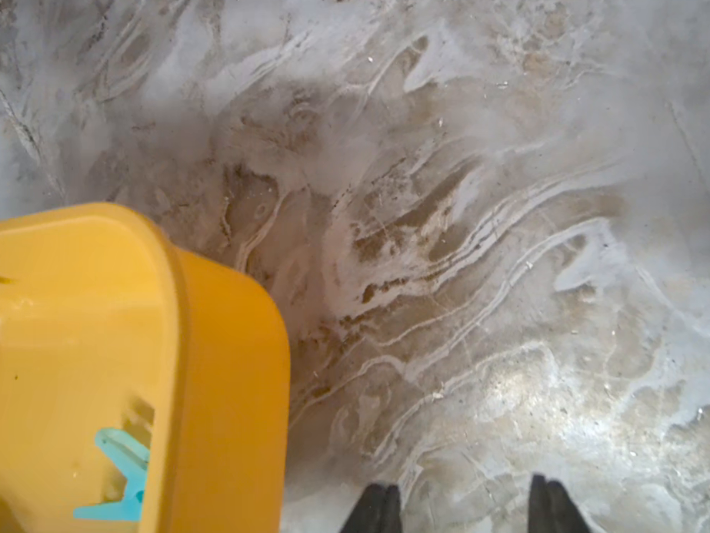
> From this vantage point, how far off is the point at <708, 437>? Answer in a sentence.
The point at <708, 437> appears at a camera distance of 16.0 centimetres.
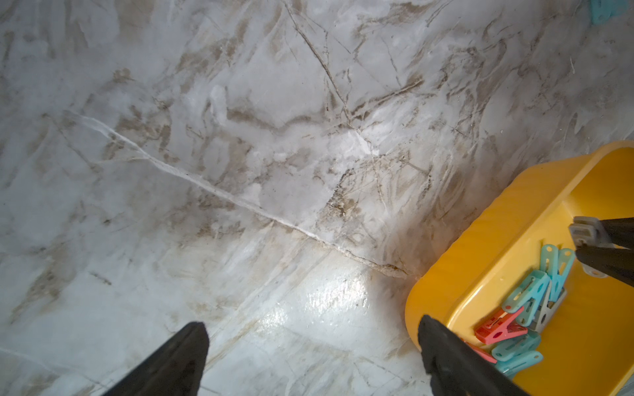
> From this vantage point, how far off is the point at <325, 352>? Answer in a sentence.
The point at <325, 352> appears at a camera distance of 20.5 centimetres.
